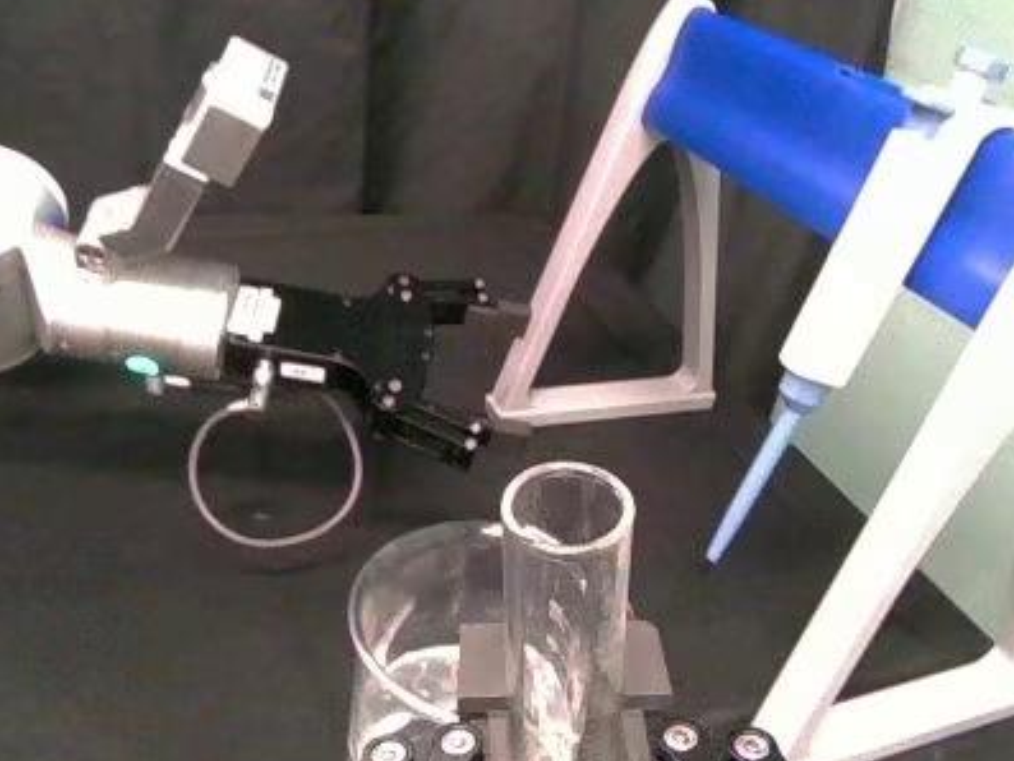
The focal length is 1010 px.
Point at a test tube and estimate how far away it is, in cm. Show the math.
Pixel: (563, 665)
Opposite edges: (507, 661), (624, 661)
Size in the image = 624 - 507 = 117 px
True size ≈ 1.6 cm
Distance from the camera = focal length × true size / size in the image = 1010 × 1.6 / 117 = 13.8 cm
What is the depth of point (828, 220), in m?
0.444
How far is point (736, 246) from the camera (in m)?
1.034
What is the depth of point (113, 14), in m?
0.798
